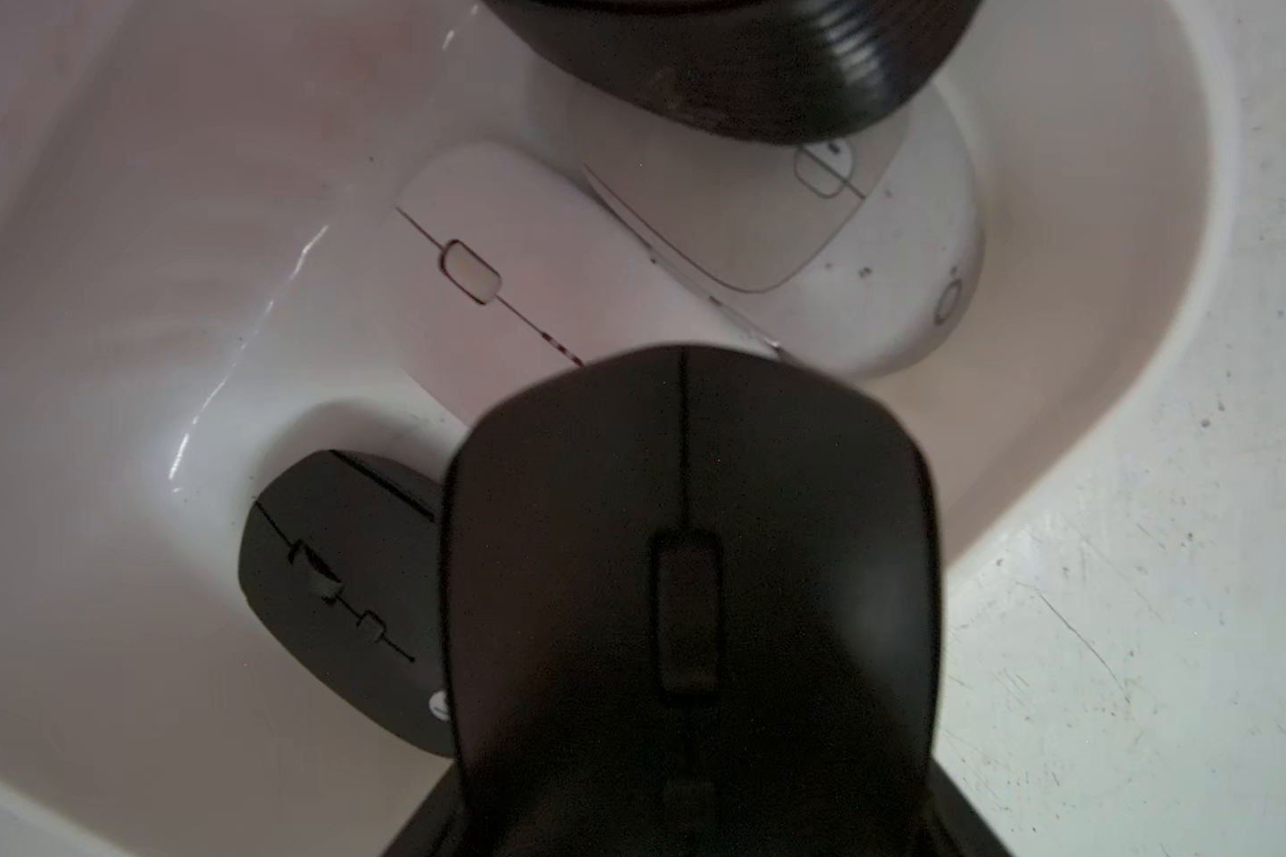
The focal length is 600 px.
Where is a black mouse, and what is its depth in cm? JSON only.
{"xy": [695, 562], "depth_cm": 6.2}
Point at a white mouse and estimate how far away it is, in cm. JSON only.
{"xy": [831, 235], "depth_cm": 12.1}
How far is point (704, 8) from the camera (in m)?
0.09
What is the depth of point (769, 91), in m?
0.09
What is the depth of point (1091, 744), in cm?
21.5
